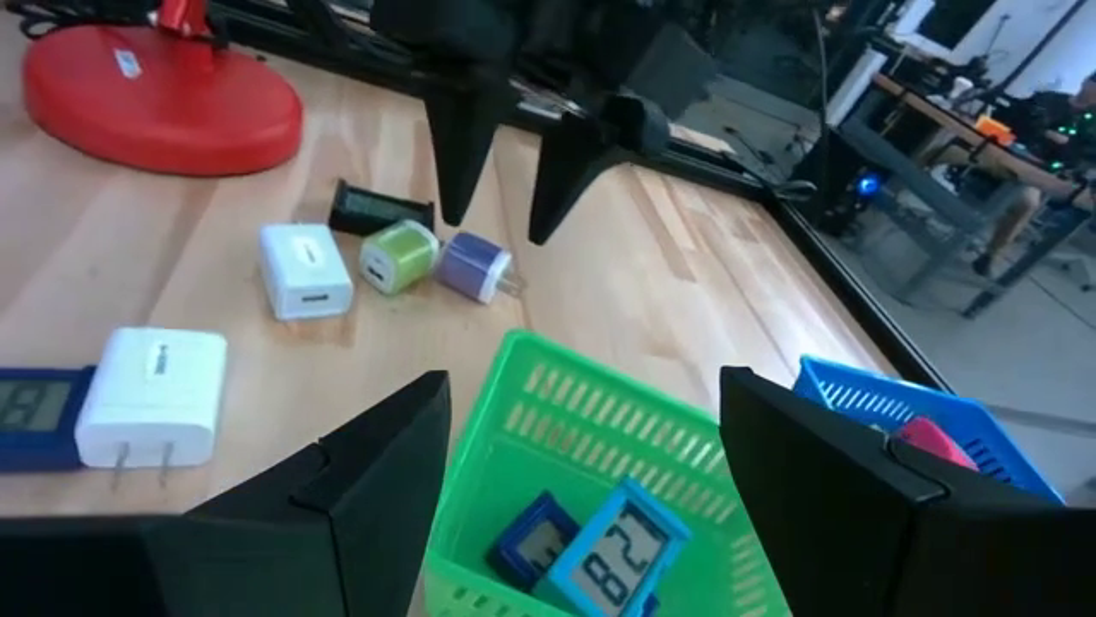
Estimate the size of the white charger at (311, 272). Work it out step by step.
True size ≈ 3.9 cm
Edges: (262, 272), (346, 272)
Size in pixels = 346 - 262 = 84 px
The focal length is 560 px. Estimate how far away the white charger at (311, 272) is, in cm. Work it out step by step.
Distance from the camera = focal length × true size / size in pixels = 560 × 3.9 / 84 = 26.0 cm
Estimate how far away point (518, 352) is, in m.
0.240
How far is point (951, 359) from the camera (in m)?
2.659
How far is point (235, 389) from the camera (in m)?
0.235
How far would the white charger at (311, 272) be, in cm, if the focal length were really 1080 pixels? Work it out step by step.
Distance from the camera = focal length × true size / size in pixels = 1080 × 3.9 / 84 = 50.1 cm
